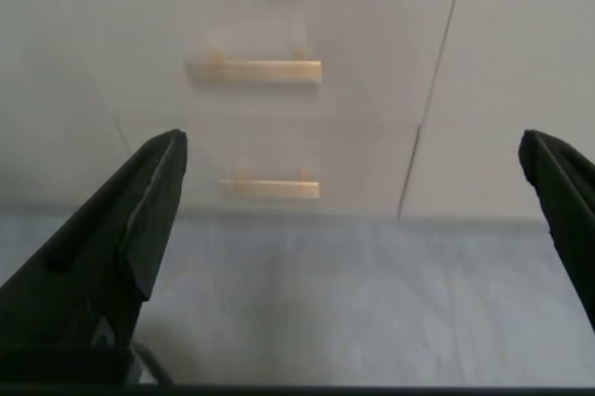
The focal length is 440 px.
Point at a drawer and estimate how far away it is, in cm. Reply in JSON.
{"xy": [177, 8], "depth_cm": 45.6}
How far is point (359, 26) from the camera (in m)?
0.467
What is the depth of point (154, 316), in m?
0.680
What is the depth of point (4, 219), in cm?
78.5
